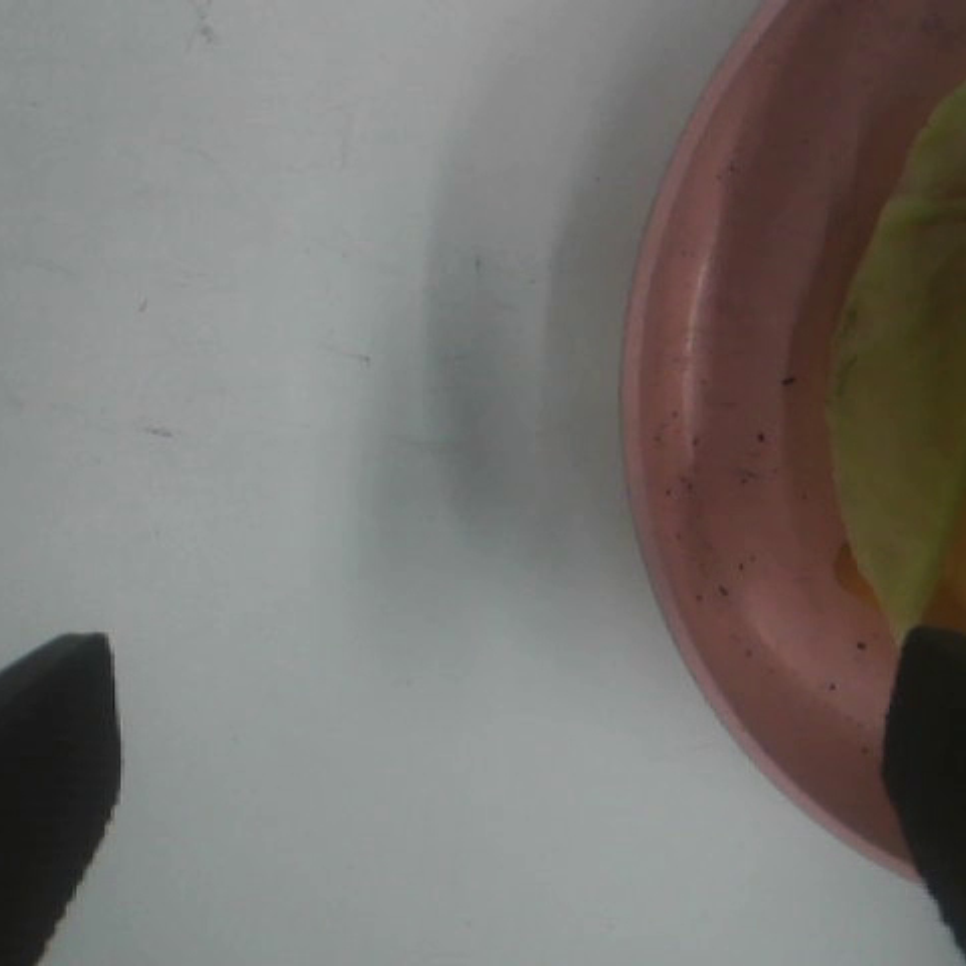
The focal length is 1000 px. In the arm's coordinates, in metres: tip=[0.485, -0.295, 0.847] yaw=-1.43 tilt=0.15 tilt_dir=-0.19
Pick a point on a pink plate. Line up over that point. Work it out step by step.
Pink plate: at (810, 119)
Where the gripper would land: (471, 485)
Error right in the picture: about 0.065 m
Error up in the picture: about 0.075 m
Picture right, in the arm's axes = (cos(yaw), sin(yaw)) = (cos(-1.43), sin(-1.43)) = (0.140, -0.990)
Picture up, in the arm's axes = (-sin(yaw), cos(yaw)) = (0.990, 0.140)
Move = error right * picture right + error up * picture up = 0.065 * (0.140, -0.990) + 0.075 * (0.990, 0.140) = (0.083, -0.054) m
Goal = tip + move = (0.485, -0.295) + (0.083, -0.054) = (0.568, -0.349) m
Length of the move = sqrt(0.083^2 + (-0.054)^2) = 0.099 m
Lined up before moving (within 0.02 m)? 0.099 >= 0.02, so no
